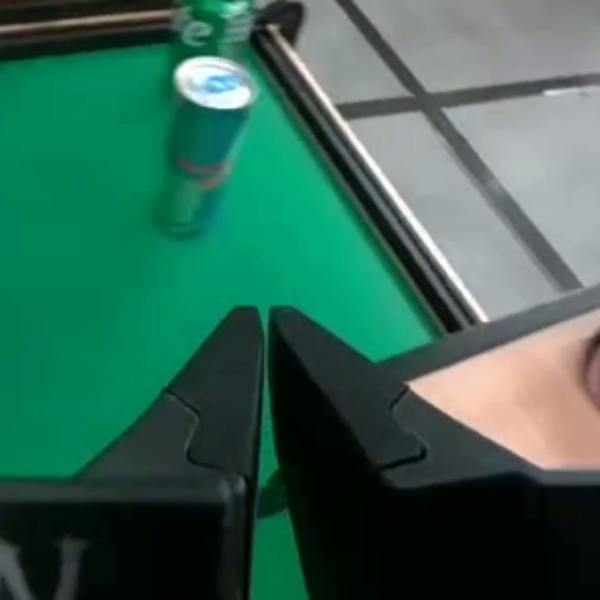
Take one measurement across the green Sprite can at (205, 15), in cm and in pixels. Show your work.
Physical span: about 6.5 cm
Edges: (175, 15), (254, 15)
Span in the image = 254 - 175 = 79 px
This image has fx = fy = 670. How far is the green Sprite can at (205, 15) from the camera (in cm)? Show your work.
Depth = focal length * physical span / span in the image = 670 * 6.5 / 79 = 55.1 cm
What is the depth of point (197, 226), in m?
0.511
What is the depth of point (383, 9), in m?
2.346
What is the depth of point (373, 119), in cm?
195.8
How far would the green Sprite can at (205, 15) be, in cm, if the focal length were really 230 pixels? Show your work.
Depth = focal length * physical span / span in the image = 230 * 6.5 / 79 = 18.9 cm
